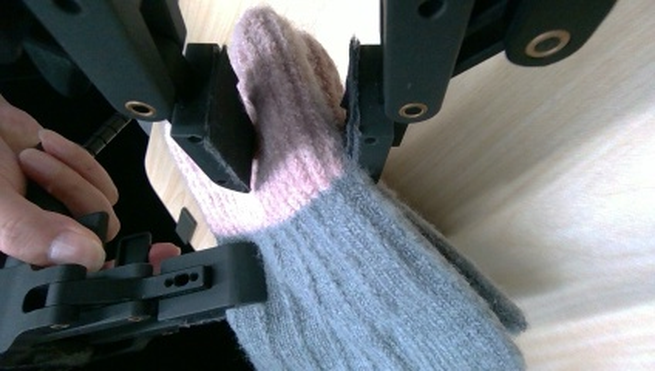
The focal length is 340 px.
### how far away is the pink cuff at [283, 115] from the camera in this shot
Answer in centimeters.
8.8cm.

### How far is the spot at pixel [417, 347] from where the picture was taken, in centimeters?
8.8cm.

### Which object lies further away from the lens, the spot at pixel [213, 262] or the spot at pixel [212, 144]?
The spot at pixel [213, 262].

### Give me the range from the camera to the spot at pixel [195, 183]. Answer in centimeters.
13.8cm.

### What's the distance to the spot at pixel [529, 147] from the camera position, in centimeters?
12.4cm.

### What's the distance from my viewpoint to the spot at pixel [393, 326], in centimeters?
9.0cm.

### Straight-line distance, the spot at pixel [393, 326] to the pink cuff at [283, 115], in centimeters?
6.4cm.

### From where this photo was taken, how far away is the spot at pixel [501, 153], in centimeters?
13.1cm.

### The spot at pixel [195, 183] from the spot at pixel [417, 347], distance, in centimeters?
10.2cm.

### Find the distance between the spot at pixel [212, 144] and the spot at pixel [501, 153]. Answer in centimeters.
11.0cm.

